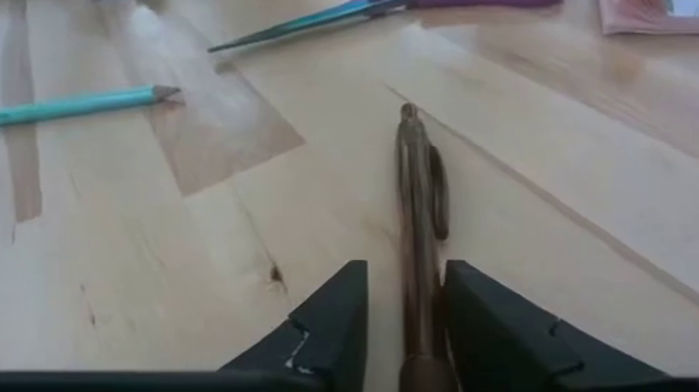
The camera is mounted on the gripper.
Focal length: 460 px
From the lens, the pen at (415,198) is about 8 centimetres away.
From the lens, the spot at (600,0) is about 14 centimetres away.
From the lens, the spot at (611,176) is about 9 centimetres away.
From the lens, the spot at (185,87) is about 13 centimetres away.
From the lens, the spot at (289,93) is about 13 centimetres away.
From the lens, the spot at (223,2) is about 18 centimetres away.
